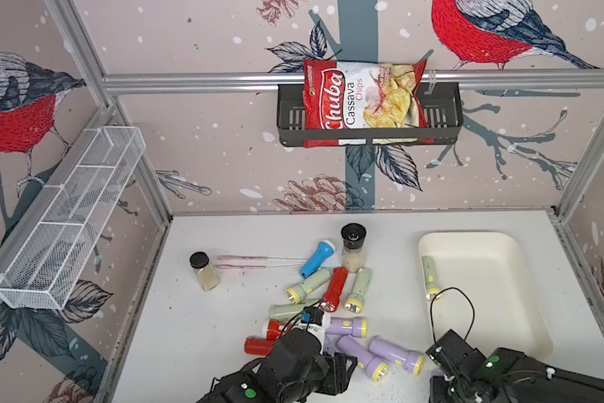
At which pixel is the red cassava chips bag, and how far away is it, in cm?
(337, 94), 88.6 cm
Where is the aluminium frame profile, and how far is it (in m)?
(440, 81), 0.958 m
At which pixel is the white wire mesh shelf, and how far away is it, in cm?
(40, 272), 71.1 cm
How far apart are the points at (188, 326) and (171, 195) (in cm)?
43.0
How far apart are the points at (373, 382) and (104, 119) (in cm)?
84.3
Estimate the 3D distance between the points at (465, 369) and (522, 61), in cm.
70.7
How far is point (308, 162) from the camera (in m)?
1.158
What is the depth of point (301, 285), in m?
1.031
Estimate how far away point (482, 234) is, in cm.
108.1
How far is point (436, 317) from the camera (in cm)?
100.1
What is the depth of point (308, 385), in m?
0.676
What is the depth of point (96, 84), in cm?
92.9
